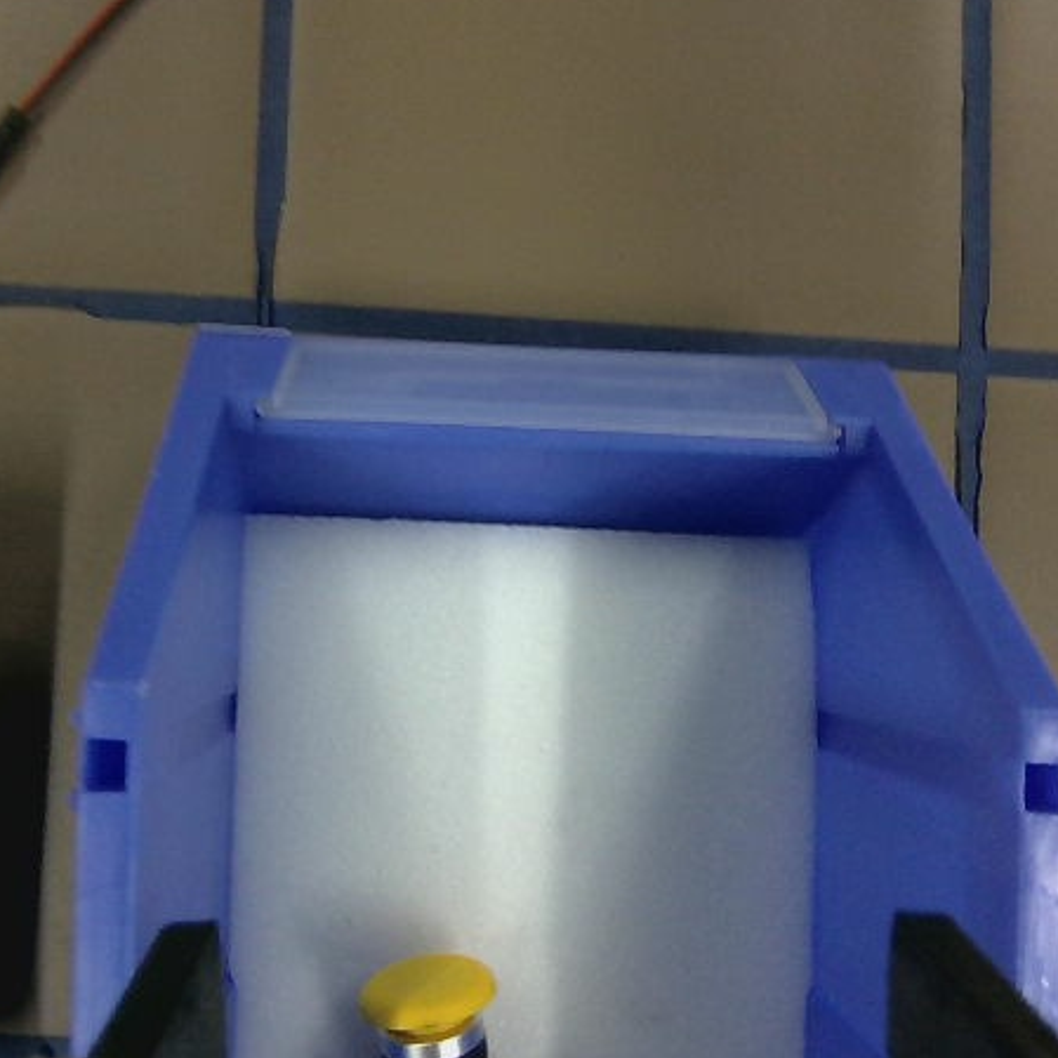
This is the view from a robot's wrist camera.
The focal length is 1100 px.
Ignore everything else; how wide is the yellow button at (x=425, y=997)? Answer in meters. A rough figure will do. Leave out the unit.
0.04

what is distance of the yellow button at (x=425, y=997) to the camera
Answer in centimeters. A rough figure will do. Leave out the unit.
30

